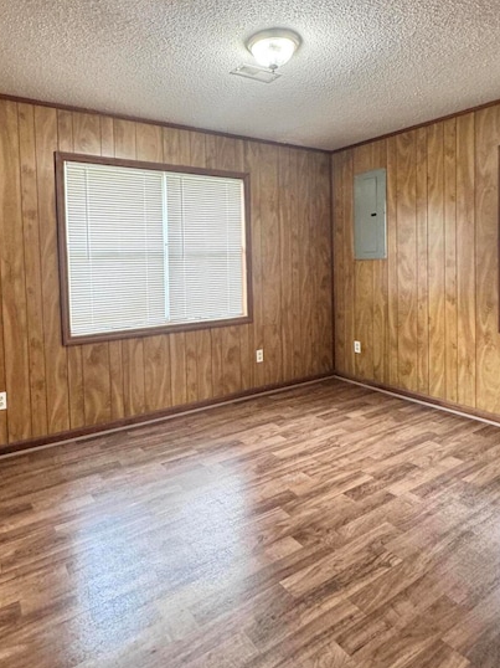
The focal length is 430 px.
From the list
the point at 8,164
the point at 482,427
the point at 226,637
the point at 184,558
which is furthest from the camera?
the point at 482,427

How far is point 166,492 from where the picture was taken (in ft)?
8.43

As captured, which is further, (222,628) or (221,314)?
(221,314)

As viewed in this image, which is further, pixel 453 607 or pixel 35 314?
pixel 35 314

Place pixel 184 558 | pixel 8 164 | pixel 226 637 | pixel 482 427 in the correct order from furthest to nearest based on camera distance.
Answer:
pixel 482 427 > pixel 8 164 > pixel 184 558 > pixel 226 637

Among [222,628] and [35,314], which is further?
[35,314]

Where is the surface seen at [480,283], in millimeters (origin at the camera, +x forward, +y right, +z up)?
(3393, 1791, 425)

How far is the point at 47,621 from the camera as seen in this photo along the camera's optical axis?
1694mm

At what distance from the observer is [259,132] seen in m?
3.65

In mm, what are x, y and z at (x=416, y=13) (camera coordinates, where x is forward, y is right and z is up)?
(1872, 785, 1525)

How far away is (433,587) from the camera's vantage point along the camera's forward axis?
1.86 m

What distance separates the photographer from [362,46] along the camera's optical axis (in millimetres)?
2181

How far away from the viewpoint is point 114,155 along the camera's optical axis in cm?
313

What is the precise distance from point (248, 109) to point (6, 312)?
230cm

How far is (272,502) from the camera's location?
2451 millimetres

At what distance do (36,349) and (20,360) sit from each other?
0.41 ft

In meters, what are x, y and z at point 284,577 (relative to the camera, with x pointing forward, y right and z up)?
(1.91, 0.13, -0.97)

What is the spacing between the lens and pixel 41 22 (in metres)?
1.83

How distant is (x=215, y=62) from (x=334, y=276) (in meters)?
2.73

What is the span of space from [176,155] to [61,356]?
1.85 metres

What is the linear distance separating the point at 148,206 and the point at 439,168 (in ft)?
7.97

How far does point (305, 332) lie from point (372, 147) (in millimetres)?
1937

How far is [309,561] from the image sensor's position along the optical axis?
200 cm
